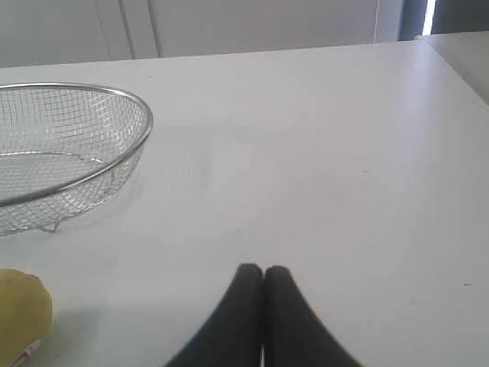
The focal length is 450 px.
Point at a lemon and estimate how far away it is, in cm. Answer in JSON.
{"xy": [12, 301], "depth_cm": 26.6}
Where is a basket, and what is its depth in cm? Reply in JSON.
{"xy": [58, 146], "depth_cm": 48.3}
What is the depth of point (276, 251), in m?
0.345
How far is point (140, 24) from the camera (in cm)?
95.5
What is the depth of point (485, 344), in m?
0.268
